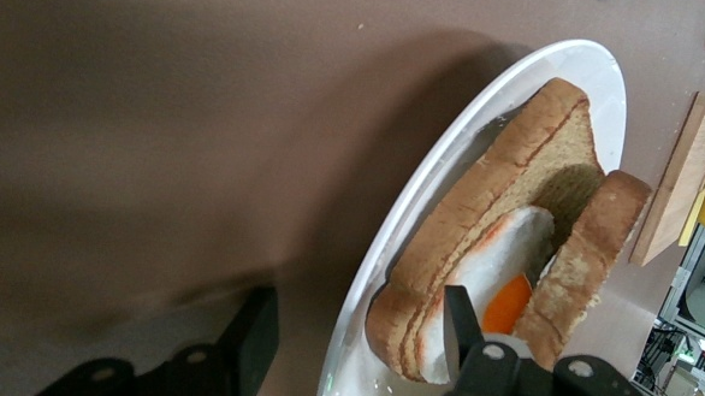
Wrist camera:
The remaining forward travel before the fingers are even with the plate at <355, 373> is ten millimetres.
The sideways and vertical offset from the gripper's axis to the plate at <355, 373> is two millimetres to the left and thirty-one millimetres down.
